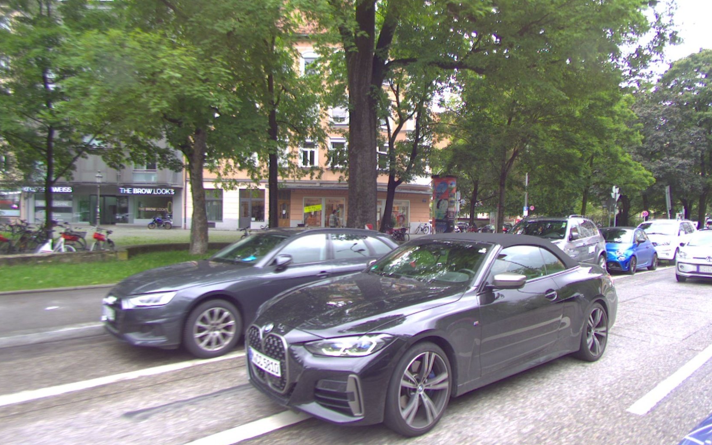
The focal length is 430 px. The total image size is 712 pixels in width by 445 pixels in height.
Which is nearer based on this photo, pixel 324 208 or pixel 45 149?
pixel 45 149

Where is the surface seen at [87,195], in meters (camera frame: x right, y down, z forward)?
(-23.34, -2.26, 37.19)

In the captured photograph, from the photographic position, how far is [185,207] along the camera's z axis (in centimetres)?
3542

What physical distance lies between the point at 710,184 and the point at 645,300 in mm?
41315

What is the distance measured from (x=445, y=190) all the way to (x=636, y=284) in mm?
14697

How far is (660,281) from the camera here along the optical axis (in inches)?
455

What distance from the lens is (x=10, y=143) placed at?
58.2ft

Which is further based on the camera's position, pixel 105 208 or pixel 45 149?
pixel 105 208

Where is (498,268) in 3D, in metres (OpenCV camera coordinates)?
(1.50, 0.46, 4.49)

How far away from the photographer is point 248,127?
36.8 ft

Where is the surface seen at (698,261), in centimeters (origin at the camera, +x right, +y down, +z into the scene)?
(908, 99, 1137)

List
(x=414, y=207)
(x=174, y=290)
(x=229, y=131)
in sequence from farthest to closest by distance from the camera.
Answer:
(x=414, y=207), (x=229, y=131), (x=174, y=290)

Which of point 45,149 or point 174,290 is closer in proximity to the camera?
point 174,290

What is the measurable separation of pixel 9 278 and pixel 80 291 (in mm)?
1969

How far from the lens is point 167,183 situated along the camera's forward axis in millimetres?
34083

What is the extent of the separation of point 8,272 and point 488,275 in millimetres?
9781

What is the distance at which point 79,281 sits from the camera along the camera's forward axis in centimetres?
818

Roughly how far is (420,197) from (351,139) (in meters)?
24.9

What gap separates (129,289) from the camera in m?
4.81

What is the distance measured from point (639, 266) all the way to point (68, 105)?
16.0 metres

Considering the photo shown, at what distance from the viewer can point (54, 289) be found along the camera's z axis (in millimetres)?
7649

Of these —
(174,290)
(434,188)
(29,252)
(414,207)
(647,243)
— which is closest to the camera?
(174,290)

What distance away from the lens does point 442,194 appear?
25090 mm
